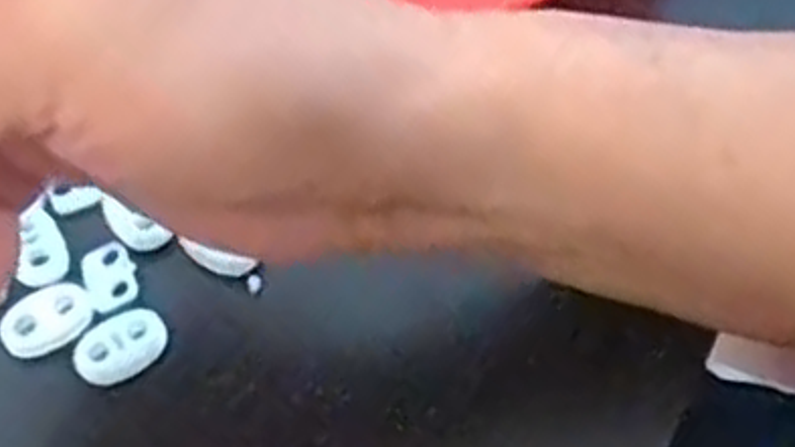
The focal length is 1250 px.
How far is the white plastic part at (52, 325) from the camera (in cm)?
30.9
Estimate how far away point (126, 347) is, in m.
0.303
